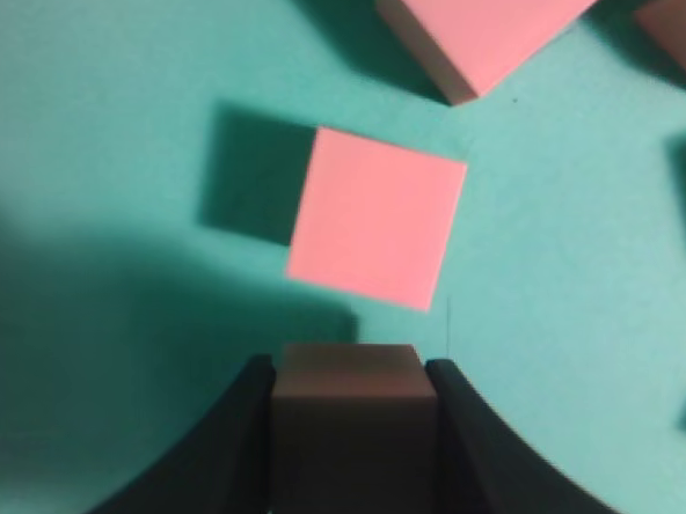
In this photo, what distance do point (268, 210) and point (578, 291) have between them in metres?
0.08

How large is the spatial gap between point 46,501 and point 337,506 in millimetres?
98

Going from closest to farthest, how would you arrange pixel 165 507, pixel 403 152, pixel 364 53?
pixel 165 507 < pixel 403 152 < pixel 364 53

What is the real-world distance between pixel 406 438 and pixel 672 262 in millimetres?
90

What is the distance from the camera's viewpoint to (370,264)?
0.374ft

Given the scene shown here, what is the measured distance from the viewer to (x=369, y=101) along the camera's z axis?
137 millimetres

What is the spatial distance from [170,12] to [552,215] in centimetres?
10.5

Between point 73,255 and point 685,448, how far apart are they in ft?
0.54

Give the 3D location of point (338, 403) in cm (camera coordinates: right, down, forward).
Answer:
(-0.1, 2.4, 9.6)

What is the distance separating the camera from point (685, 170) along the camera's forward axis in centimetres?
13.9

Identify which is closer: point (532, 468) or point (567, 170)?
point (532, 468)

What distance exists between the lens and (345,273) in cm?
11.4

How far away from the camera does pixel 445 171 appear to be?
0.11 m

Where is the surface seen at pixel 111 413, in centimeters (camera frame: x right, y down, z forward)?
(-5.9, 4.0, 15.0)

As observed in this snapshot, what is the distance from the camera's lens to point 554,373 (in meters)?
0.15

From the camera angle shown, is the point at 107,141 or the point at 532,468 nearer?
the point at 532,468

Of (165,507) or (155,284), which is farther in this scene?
(155,284)

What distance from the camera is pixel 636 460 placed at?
152 millimetres

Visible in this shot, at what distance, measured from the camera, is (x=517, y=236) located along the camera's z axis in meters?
0.14

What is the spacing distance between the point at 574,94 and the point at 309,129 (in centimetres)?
6.5

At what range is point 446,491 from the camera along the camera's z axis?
0.10 meters

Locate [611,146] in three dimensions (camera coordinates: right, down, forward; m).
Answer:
(0.066, -0.027, 0.139)

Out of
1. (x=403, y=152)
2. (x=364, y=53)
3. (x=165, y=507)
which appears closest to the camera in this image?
(x=165, y=507)
